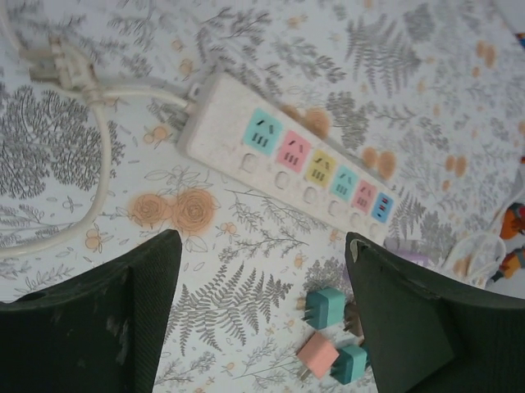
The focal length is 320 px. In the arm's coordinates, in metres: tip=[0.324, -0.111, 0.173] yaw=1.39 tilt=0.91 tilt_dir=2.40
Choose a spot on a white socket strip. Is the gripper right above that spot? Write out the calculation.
White socket strip: at (235, 133)
Where the gripper would land: (158, 197)
Offset right in the picture ≈ 0.062 m
Offset up in the picture ≈ 0.057 m
Picture right, in the arm's axes = (cos(yaw), sin(yaw)) = (cos(1.39), sin(1.39)) = (0.180, 0.984)
Picture up, in the arm's axes = (-sin(yaw), cos(yaw)) = (-0.984, 0.180)
Move = offset right × picture right + offset up × picture up = 0.062 × (0.180, 0.984) + 0.057 × (-0.984, 0.180) = (-0.045, 0.071) m
Target = tip + move = (0.324, -0.111) + (-0.045, 0.071) = (0.279, -0.040) m
Length of the move = √((-0.045)² + 0.071²) = 0.084 m
Lined up (within 0.02 m)? 0.084 ≥ 0.02, so no
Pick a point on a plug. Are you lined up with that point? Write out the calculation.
Plug: at (325, 303)
Where the gripper would land: (158, 197)
Offset right in the picture ≈ 0.192 m
Offset up in the picture ≈ -0.144 m
Picture right, in the arm's axes = (cos(yaw), sin(yaw)) = (cos(1.39), sin(1.39)) = (0.180, 0.984)
Picture up, in the arm's axes = (-sin(yaw), cos(yaw)) = (-0.984, 0.180)
Move = offset right × picture right + offset up × picture up = 0.192 × (0.180, 0.984) + (-0.144) × (-0.984, 0.180) = (0.176, 0.163) m
Target = tip + move = (0.324, -0.111) + (0.176, 0.163) = (0.500, 0.052) m
Length of the move = √(0.176² + 0.163²) = 0.240 m
Lined up (within 0.02 m)? 0.240 ≥ 0.02, so no
